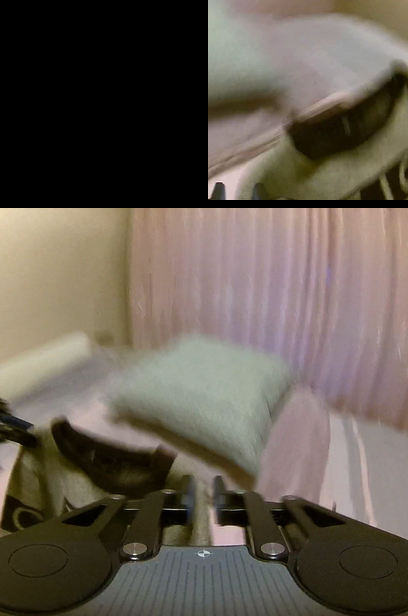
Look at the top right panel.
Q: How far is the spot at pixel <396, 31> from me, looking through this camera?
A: It's roughly 71.5 in from the lens.
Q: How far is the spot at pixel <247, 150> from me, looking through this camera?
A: It's roughly 19.6 in from the lens.
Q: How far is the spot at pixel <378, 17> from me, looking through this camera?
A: It's roughly 73.6 in from the lens.
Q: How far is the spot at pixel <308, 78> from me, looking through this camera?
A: It's roughly 25.4 in from the lens.
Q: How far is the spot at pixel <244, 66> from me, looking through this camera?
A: It's roughly 16.4 in from the lens.
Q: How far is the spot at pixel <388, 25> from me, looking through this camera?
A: It's roughly 72.5 in from the lens.
